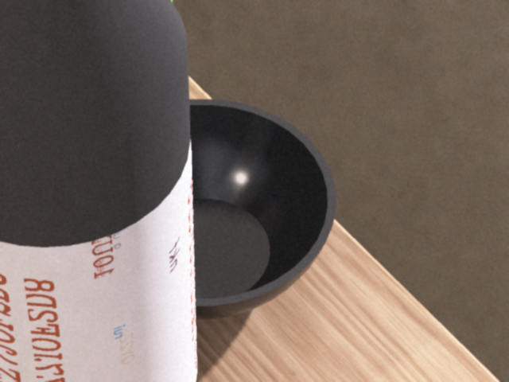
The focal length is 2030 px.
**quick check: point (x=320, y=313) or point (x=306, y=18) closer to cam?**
point (x=320, y=313)

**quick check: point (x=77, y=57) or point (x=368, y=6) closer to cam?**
point (x=77, y=57)

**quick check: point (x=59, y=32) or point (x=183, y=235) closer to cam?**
point (x=59, y=32)

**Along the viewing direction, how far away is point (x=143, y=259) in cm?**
56.0

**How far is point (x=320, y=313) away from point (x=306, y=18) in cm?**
64.7

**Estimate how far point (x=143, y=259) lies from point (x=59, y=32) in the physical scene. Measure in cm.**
8.6

